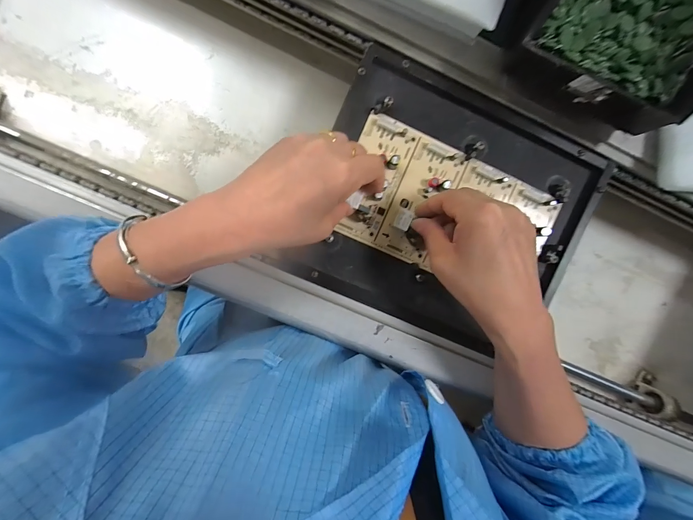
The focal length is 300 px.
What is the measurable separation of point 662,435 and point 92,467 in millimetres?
559

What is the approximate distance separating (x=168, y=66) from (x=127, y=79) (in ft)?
0.18

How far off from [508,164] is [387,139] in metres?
0.13

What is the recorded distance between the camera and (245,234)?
0.21 m

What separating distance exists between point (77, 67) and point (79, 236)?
0.972 feet

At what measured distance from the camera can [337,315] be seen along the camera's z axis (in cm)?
31.2

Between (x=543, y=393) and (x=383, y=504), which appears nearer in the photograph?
(x=383, y=504)

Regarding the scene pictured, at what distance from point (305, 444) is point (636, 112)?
0.36 meters

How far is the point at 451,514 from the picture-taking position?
161 mm

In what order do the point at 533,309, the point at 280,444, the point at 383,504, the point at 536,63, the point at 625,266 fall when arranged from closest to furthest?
the point at 383,504
the point at 280,444
the point at 533,309
the point at 536,63
the point at 625,266

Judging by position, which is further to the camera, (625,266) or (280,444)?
(625,266)

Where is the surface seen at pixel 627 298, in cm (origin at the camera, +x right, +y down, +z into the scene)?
(41.0, 5.7, 44.2)

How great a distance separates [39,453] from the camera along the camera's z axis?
130 millimetres

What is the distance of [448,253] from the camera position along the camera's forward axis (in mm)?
244

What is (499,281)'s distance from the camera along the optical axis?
0.718 ft

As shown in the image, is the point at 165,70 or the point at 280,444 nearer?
the point at 280,444

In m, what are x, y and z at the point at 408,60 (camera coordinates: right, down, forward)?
(0.060, -0.194, 0.293)

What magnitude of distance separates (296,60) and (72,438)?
44.7cm

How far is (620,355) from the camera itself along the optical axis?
0.46 metres

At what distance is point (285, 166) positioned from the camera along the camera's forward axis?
0.697 feet

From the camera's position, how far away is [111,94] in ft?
1.26

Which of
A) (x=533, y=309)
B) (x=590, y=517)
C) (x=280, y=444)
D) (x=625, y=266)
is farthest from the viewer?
(x=625, y=266)

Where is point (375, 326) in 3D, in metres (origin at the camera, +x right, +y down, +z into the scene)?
(0.030, 0.068, 0.312)
